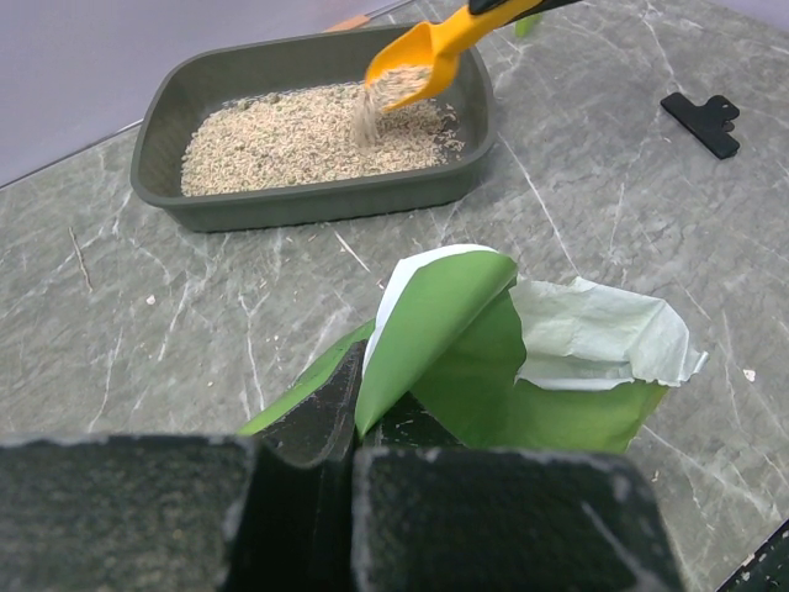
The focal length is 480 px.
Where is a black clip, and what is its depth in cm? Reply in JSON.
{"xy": [708, 122], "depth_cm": 49.1}
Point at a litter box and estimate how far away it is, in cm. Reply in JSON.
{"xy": [215, 79], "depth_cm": 57.8}
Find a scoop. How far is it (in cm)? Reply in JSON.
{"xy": [434, 46], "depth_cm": 40.2}
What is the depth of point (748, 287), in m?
0.39
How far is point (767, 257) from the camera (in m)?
0.41
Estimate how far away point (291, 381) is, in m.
0.39
